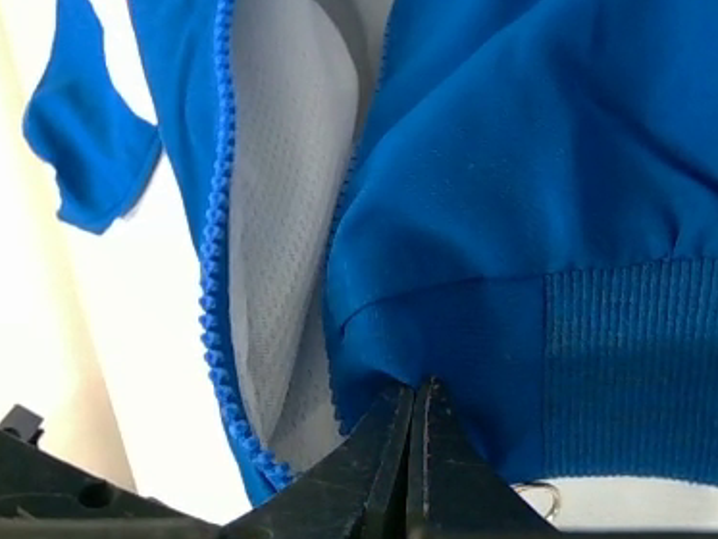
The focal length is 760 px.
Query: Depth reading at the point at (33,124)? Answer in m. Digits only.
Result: 0.573
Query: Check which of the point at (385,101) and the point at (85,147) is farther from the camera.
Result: point at (85,147)
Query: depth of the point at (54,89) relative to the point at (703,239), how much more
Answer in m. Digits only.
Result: 0.401
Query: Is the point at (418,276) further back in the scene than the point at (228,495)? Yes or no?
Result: No
